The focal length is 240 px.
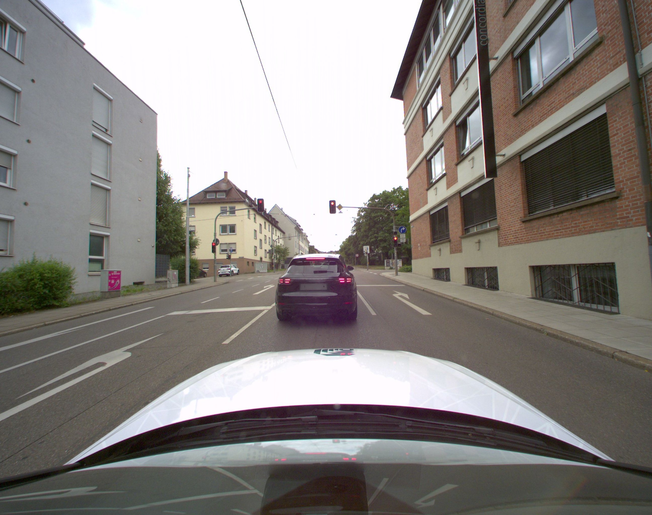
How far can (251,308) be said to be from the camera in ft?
25.1

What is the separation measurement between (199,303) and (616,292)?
40.2 feet

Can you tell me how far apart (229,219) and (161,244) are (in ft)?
62.1

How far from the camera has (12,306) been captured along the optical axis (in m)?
7.86

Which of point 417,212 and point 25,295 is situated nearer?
point 25,295

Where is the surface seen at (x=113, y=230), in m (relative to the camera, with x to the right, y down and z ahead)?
(-12.97, -1.51, 14.57)

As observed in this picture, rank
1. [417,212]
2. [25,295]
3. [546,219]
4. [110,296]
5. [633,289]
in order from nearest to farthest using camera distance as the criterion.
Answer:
[633,289], [546,219], [25,295], [110,296], [417,212]

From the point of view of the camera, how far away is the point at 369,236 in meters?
43.8

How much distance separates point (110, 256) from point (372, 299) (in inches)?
609

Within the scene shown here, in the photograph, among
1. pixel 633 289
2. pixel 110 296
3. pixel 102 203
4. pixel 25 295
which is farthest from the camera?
pixel 102 203

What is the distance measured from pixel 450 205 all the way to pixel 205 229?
117 ft

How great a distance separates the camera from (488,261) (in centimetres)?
1002

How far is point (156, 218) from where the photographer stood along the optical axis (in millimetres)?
18853

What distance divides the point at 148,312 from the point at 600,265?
12.8m

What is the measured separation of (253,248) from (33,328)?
117ft

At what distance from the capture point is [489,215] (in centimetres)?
1015

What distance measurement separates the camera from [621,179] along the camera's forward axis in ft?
17.7

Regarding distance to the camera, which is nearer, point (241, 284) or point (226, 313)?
point (226, 313)

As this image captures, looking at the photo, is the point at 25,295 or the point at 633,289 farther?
the point at 25,295

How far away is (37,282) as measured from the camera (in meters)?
8.45

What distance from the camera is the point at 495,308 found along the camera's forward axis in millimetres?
6612

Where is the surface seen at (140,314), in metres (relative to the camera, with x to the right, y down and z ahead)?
(-6.09, 1.85, 7.81)

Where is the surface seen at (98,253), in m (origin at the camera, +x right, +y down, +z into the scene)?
(-13.11, -0.12, 13.78)
